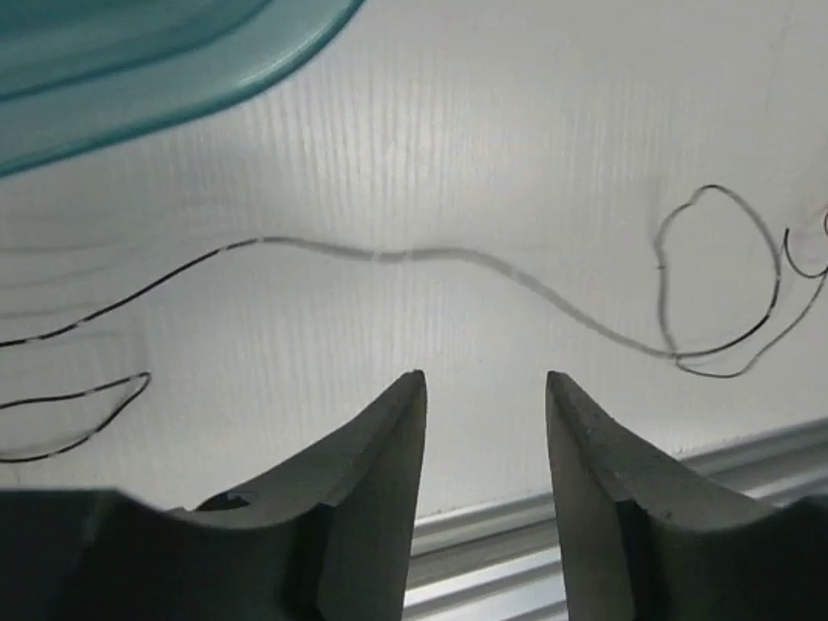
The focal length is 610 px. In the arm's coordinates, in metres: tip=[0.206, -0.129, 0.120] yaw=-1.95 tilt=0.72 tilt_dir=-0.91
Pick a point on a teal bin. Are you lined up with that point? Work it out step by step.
Teal bin: at (127, 34)
Spot straight below the gripper: (350, 284)
Offset right in the picture ~ -0.070 m
Offset up in the picture ~ 0.092 m
Picture right, in the arm's axes = (cos(yaw), sin(yaw)) = (cos(-1.95), sin(-1.95)) = (-0.370, -0.929)
Picture up, in the arm's axes = (-sin(yaw), cos(yaw)) = (0.929, -0.370)
Move = offset right * picture right + offset up * picture up = -0.070 * (-0.370, -0.929) + 0.092 * (0.929, -0.370) = (0.111, 0.031) m
Target = tip + move = (0.206, -0.129) + (0.111, 0.031) = (0.317, -0.098) m
Length of the move = sqrt(0.111**2 + 0.031**2) = 0.115 m
Lined up (within 0.02 m)? 0.115 >= 0.02, so no
